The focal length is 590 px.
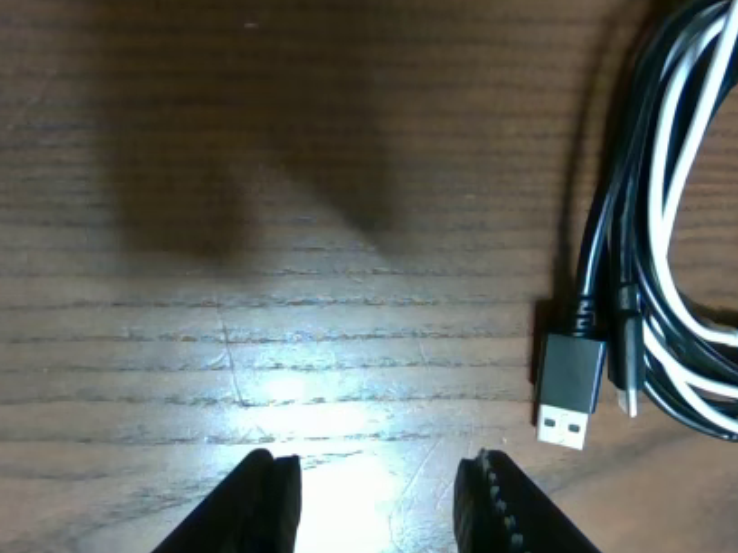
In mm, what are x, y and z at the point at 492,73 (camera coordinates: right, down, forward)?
(27, -44, 126)

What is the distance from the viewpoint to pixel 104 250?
122 mm

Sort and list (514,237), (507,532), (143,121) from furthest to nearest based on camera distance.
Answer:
(514,237)
(143,121)
(507,532)

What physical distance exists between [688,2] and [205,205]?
0.369 feet

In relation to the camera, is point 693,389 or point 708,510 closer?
point 693,389

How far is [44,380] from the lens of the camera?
5.01 inches

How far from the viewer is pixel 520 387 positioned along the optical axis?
150 millimetres

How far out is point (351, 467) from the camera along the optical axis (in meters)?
0.15

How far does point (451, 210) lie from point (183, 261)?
0.196 ft

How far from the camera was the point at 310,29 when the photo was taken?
11.7 cm

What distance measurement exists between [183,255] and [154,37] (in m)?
0.04

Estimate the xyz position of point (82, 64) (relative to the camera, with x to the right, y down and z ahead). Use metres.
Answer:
(-0.054, -0.040, 0.111)

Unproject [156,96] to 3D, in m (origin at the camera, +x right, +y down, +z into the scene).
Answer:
(-0.042, -0.035, 0.115)

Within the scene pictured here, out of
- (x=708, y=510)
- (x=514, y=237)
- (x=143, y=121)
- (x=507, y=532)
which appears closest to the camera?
(x=507, y=532)

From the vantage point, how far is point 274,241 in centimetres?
12.8

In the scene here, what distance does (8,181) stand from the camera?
115 millimetres

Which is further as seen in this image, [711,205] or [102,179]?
[711,205]

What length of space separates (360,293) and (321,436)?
0.124ft

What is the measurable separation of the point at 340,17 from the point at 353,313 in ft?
0.21

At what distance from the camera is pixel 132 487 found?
0.14 metres

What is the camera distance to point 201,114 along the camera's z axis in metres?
0.12

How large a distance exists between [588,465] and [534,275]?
2.39 inches
